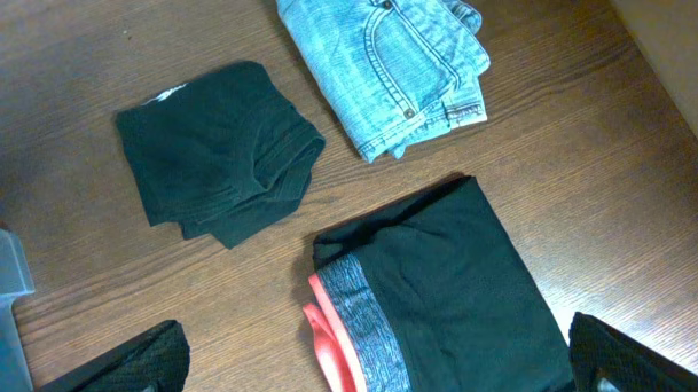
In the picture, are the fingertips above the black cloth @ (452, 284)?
no
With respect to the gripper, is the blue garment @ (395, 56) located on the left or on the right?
right
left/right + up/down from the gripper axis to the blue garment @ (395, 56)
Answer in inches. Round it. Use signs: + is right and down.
(+1, -2)
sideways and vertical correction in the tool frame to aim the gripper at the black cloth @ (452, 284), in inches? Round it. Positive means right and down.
(+3, +5)
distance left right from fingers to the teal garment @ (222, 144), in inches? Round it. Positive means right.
-5
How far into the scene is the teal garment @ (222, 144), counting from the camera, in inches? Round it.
13
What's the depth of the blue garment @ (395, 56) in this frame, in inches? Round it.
14
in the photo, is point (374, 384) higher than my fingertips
no
